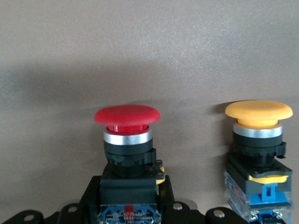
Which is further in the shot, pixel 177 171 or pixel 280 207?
pixel 177 171

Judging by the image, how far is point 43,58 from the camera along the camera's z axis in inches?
6.03

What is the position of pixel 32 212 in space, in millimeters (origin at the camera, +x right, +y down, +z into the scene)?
(-56, 48, 111)

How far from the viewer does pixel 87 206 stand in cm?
12.3

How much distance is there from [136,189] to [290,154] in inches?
4.80

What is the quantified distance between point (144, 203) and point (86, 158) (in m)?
0.058

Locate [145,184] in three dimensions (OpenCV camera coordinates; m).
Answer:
(-0.002, 0.041, 0.133)

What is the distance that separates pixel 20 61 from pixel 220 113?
0.143m

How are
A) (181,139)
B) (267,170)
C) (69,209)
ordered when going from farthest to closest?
(181,139) → (267,170) → (69,209)

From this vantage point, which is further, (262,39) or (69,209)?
(262,39)

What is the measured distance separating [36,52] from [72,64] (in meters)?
0.025

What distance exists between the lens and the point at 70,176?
0.560 ft

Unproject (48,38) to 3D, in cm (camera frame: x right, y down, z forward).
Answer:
(-6.7, -4.8, 15.1)

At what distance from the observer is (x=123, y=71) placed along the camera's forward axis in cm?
15.8

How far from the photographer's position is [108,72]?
158mm

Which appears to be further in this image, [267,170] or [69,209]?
[267,170]

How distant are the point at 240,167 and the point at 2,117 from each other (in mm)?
164

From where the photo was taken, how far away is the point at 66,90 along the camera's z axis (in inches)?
6.24

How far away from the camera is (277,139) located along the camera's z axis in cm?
14.4

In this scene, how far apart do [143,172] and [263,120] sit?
0.261 ft

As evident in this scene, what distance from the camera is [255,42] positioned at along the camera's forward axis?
0.523 feet

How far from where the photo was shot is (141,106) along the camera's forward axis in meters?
0.146

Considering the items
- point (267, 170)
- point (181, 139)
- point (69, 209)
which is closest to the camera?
point (69, 209)
